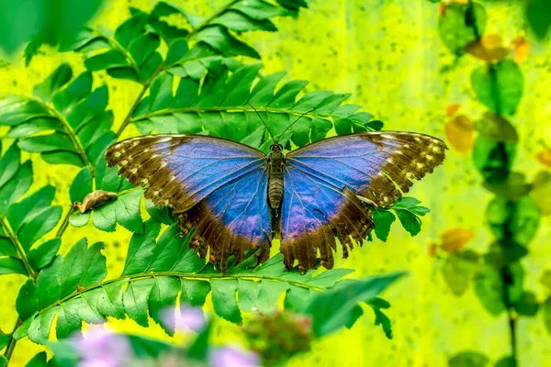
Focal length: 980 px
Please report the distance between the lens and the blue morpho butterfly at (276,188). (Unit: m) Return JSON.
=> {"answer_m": 0.341}
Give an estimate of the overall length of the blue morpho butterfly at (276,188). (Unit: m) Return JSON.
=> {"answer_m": 0.116}
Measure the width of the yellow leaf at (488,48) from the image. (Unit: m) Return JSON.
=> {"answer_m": 0.014}
